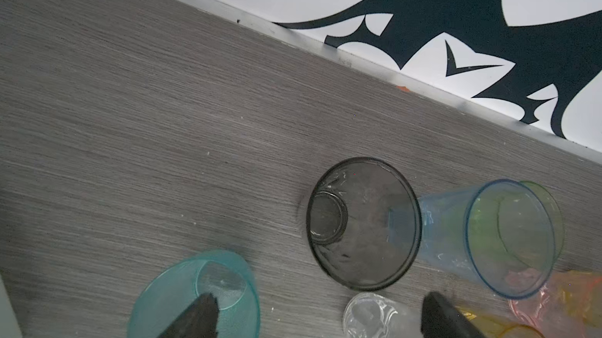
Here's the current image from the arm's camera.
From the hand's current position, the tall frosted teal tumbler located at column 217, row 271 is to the left.
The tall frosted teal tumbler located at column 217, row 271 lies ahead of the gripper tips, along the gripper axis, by 6.5 centimeters.
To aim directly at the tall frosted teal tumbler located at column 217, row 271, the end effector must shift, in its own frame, down.
